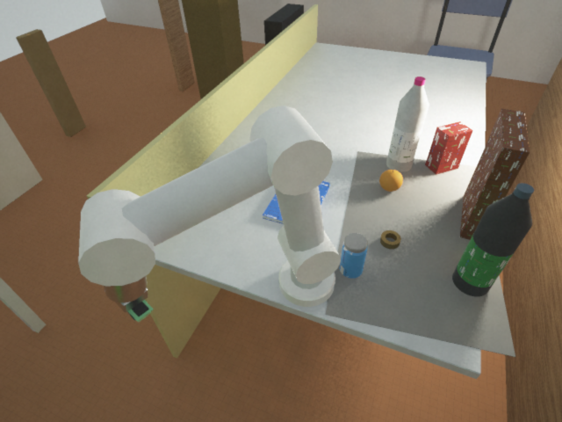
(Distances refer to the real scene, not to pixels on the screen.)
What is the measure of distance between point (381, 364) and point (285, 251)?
3.068ft

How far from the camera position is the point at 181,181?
0.57 metres

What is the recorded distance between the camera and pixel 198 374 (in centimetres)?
145.3

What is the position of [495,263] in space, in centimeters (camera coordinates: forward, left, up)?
(78.5, -47.1, -11.5)

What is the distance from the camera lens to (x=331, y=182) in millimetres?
1208

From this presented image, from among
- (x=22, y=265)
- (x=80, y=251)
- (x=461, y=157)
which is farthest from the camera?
(x=22, y=265)

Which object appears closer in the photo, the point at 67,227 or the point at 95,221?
the point at 95,221

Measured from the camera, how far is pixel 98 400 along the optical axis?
1.39m

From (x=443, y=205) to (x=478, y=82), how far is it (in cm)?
96.1

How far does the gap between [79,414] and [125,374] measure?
19.4cm

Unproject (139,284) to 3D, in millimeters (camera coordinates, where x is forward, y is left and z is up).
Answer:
(647, 256, -133)

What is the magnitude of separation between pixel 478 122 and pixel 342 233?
86.2 centimetres

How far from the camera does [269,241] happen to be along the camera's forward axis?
1.03 m

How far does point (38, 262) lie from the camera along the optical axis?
189.6 centimetres

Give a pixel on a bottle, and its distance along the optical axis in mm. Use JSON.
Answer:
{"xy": [494, 242], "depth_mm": 751}

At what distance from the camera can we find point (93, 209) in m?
0.56

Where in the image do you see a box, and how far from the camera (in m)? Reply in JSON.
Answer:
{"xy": [448, 147], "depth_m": 1.145}

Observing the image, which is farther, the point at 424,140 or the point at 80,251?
the point at 424,140

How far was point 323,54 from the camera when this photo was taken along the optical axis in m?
2.02
